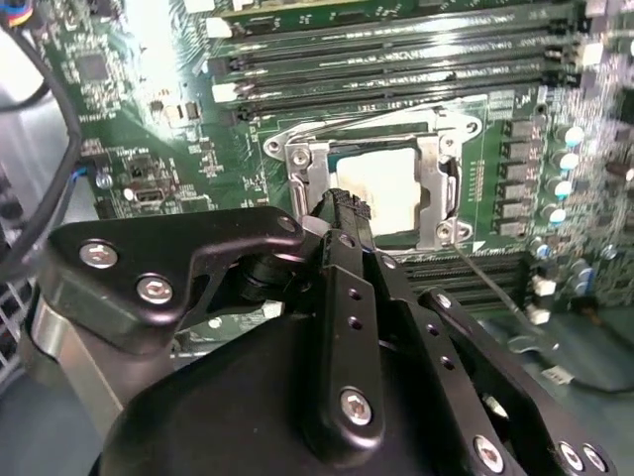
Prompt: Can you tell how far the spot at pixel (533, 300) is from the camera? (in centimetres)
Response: 21.5

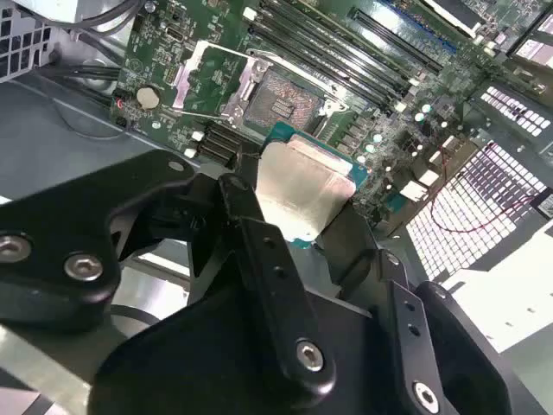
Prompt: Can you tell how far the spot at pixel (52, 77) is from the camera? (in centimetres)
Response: 31.9

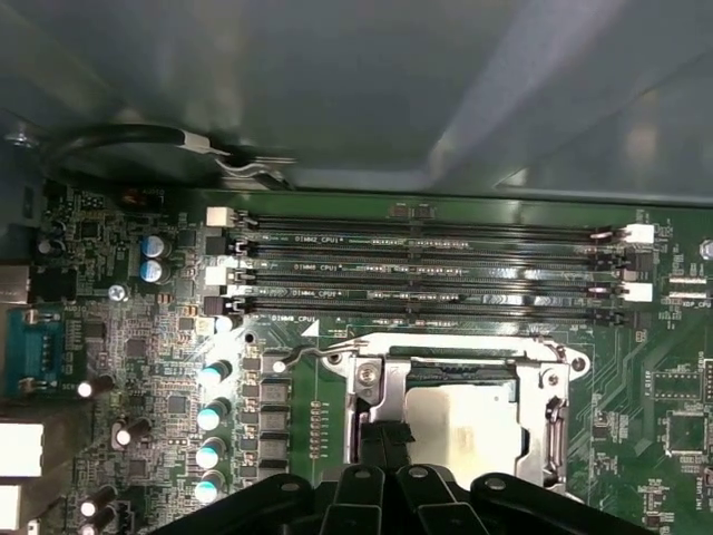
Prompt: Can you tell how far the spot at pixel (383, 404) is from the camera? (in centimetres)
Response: 16.1

